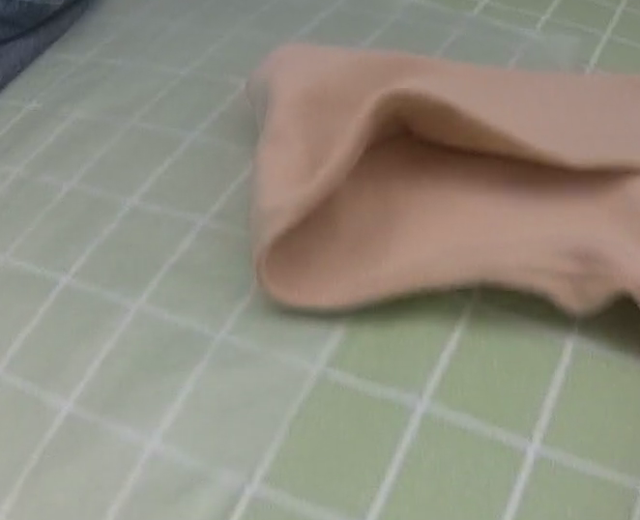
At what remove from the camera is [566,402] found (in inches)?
8.77

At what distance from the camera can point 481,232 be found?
26.9 centimetres

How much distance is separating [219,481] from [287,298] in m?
0.070

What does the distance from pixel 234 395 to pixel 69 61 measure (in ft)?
0.870

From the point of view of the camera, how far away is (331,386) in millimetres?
234

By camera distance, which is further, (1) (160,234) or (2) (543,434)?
(1) (160,234)

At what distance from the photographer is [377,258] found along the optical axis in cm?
26.1

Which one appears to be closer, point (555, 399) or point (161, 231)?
point (555, 399)

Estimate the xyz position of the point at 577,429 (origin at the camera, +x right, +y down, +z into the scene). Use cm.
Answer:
(8.2, 5.3, 21.6)

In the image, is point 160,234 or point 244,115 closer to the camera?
point 160,234

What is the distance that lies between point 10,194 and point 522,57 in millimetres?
263

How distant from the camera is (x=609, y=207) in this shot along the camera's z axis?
0.276 meters

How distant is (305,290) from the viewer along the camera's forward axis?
10.04 inches

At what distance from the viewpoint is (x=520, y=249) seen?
0.253 meters

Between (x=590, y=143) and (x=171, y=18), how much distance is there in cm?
26.2

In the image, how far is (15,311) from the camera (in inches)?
10.68

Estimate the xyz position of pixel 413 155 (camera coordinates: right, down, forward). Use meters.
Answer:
(0.036, -0.043, 0.291)
